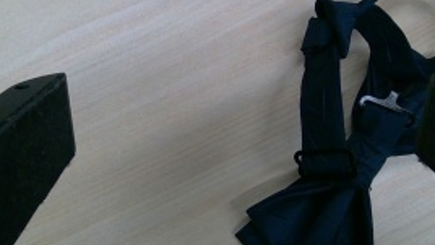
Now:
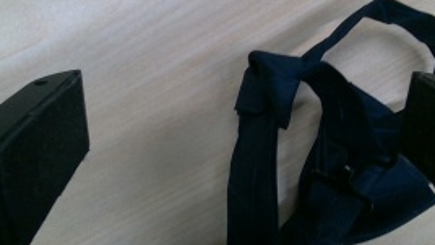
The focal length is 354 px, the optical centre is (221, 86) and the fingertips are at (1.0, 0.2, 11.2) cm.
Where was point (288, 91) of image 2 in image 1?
[348, 26]
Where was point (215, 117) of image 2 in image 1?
[282, 60]
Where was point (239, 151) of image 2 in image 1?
[307, 78]
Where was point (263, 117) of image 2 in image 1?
[327, 51]
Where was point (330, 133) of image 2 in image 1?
[378, 69]
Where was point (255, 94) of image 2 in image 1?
[320, 32]
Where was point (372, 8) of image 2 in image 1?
out of view
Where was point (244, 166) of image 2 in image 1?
[313, 87]
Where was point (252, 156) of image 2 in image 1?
[319, 79]
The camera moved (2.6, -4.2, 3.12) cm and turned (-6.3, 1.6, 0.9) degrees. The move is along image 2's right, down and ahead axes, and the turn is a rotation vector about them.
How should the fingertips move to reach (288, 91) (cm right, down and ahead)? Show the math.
Same point in image 1: (348, 26)
Lens distortion: small
Without the rotation = (348, 26) rotated by (6.3, -1.6, -0.9) degrees = (339, -16)
Shift in y = -16 - 91 = -107 px
Pixels from centre = -16 - 86 = -102 px
Depth = (focal length · move down - pixels from centre · move ahead) / shift = (354 · (-4.2) - (-102) · 3.12) / (-107) = (-1486.8 - (-318.24)) / (-107) = -1168.56 / (-107) = 10.9 cm
Right of the camera = (x - centre x) · depth / focal length = (288 - 221) · 10.9 / 354 = 2.1 cm
Down from the camera = (y - centre y) · depth / focal length = (91 - 86) · 10.9 / 354 = 0.2 cm
Offset = (right, down, depth) - fingertips = (2.1, 0.2, 10.9) - (1.0, 0.2, 11.2) = (1.1, 0.0, -0.3) cm
Between the fingers? yes
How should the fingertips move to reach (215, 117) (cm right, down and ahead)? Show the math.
Same point in image 1: (282, 60)
Lens distortion: small
Without the rotation = (282, 60) rotated by (6.3, -1.6, -0.9) degrees = (272, 20)
Shift in y = 20 - 117 = -97 px
Pixels from centre = 20 - 86 = -66 px
Depth = (focal length · move down - pixels from centre · move ahead) / shift = (354 · (-4.2) - (-66) · 3.12) / (-97) = (-1486.8 - (-205.92)) / (-97) = -1280.88 / (-97) = 13.2 cm
Right of the camera = (x - centre x) · depth / focal length = (215 - 221) · 13.2 / 354 = -0.2 cm
Down from the camera = (y - centre y) · depth / focal length = (117 - 86) · 13.2 / 354 = 1.2 cm
Offset = (right, down, depth) - fingertips = (-0.2, 1.2, 13.2) - (1.0, 0.2, 11.2) = (-1.2, 1.0, 2.0) cm
Between the fingers? no
